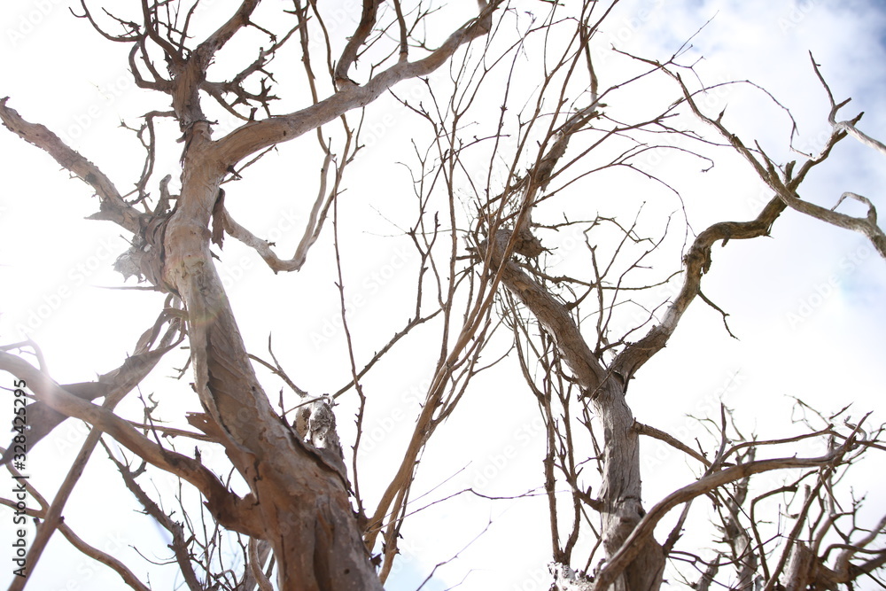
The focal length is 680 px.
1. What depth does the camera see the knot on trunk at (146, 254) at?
1.97 m
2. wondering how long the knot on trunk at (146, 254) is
0.20 m
